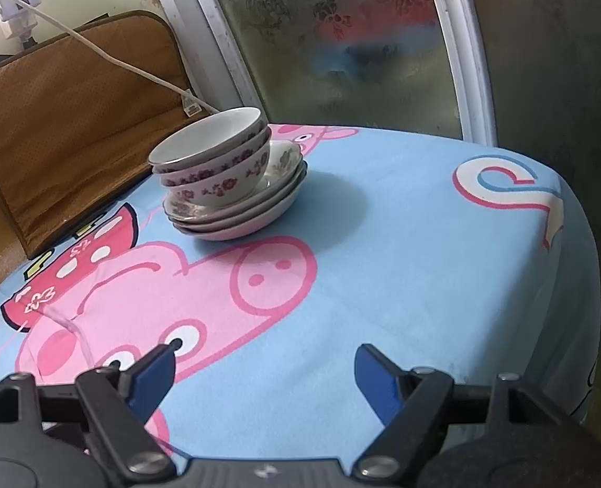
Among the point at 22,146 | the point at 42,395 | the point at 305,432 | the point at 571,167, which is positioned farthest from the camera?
the point at 22,146

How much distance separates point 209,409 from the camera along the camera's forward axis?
18.1cm

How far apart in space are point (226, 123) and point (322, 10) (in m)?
0.303

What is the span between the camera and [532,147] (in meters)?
0.358

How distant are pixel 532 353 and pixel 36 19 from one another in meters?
0.734

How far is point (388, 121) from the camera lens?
0.542 metres

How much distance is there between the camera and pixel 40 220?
499 millimetres

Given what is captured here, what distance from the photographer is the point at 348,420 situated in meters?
0.161

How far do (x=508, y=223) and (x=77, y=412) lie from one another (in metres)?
0.254

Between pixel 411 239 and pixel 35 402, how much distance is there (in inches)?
8.71

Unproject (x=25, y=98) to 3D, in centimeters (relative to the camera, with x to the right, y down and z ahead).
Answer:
(-39.8, -22.3, 44.3)

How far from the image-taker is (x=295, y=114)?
0.660 meters

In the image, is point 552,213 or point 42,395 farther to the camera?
point 552,213

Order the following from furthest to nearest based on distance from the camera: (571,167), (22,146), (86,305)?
(22,146) → (571,167) → (86,305)

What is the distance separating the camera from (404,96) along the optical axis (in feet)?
1.621

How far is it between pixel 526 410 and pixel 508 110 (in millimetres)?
370

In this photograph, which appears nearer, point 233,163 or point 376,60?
point 233,163

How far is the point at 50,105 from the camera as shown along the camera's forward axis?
0.474m

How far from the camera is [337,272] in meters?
0.237

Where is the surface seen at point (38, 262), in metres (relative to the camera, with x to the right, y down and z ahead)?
(-0.341, 0.021, 0.429)

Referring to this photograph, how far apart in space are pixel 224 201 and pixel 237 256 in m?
0.040

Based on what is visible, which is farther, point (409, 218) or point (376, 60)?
point (376, 60)

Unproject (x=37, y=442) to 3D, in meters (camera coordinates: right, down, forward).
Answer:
(-0.045, 0.035, 0.051)
